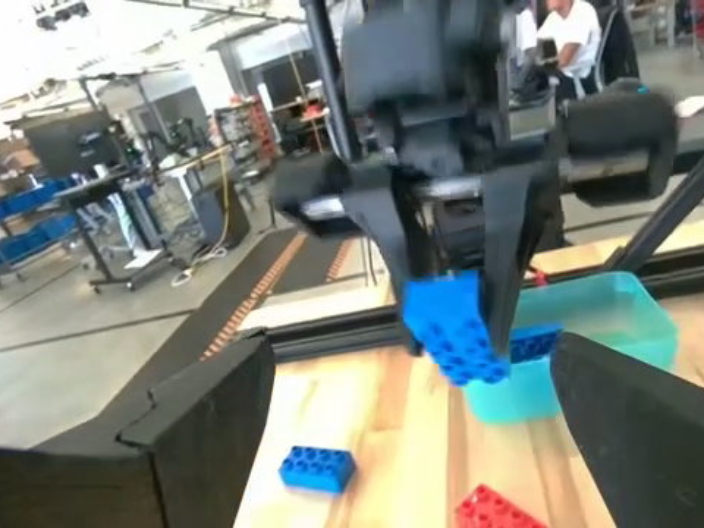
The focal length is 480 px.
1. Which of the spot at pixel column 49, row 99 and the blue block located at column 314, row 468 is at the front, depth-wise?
the blue block located at column 314, row 468
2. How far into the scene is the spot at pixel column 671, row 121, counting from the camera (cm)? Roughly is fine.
17 cm
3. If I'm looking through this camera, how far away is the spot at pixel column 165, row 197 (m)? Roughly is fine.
4.47 m
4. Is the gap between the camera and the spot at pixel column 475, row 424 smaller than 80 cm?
yes
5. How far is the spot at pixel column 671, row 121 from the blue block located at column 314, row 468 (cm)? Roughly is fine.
38 cm
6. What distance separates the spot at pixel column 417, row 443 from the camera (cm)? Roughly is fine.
44 cm
